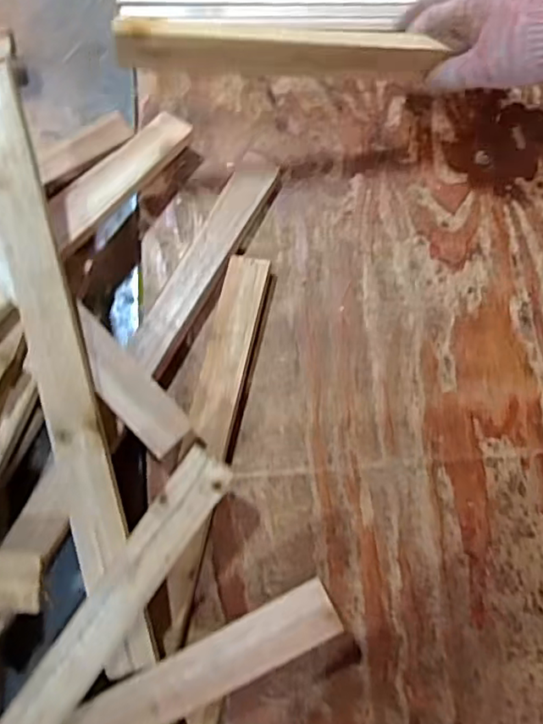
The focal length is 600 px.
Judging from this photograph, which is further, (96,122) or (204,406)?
(96,122)

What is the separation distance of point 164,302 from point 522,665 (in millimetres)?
417

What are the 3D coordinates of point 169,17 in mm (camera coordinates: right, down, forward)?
(-102, -347, 582)

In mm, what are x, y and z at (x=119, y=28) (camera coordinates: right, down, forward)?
(-116, -257, 443)

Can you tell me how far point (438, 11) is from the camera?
470mm

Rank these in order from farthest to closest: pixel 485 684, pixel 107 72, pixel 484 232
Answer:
pixel 107 72
pixel 484 232
pixel 485 684

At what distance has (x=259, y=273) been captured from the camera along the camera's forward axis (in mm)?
542

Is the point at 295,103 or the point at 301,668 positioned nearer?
the point at 301,668

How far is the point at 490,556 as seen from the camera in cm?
51.1

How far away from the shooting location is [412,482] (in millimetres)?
527

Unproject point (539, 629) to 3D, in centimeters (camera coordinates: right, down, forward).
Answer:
(21.4, 21.3, 49.8)

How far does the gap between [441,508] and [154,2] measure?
561 mm

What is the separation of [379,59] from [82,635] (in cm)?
50.5

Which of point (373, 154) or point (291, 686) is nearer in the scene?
point (291, 686)

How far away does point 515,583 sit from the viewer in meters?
0.50

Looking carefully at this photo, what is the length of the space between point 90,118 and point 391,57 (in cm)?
33.5

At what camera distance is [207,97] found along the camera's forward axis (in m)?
0.60

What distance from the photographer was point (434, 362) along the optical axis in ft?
1.79

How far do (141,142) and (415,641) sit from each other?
0.49m

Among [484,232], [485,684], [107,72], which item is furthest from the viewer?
[107,72]

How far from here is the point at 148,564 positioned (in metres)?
0.45

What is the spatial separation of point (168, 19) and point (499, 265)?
15.91 inches

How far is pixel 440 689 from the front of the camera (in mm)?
490
